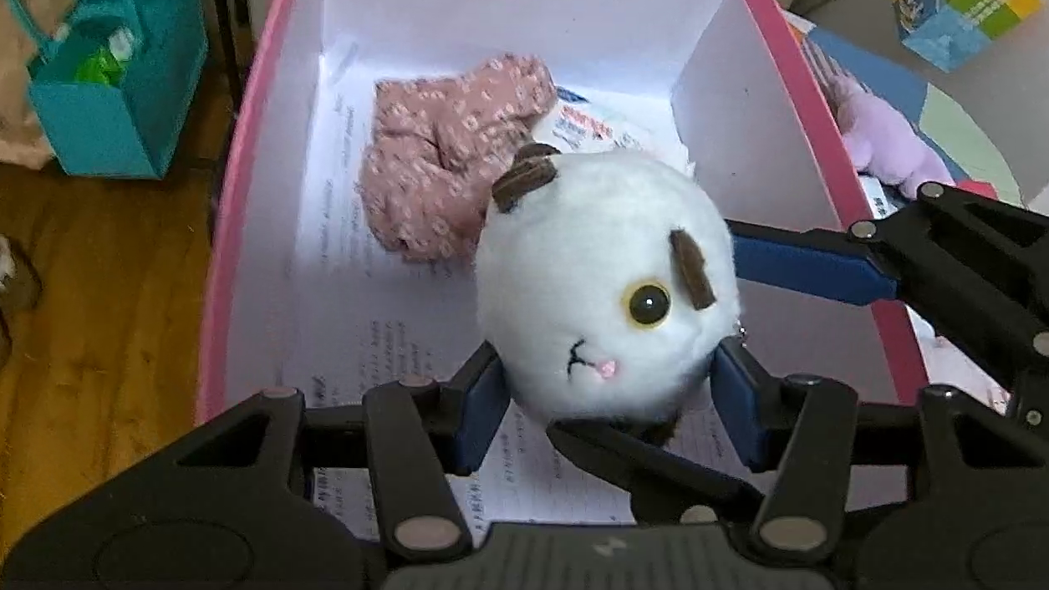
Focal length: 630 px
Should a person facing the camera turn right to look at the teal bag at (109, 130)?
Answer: Yes.
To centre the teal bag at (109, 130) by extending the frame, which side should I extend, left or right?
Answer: Left.
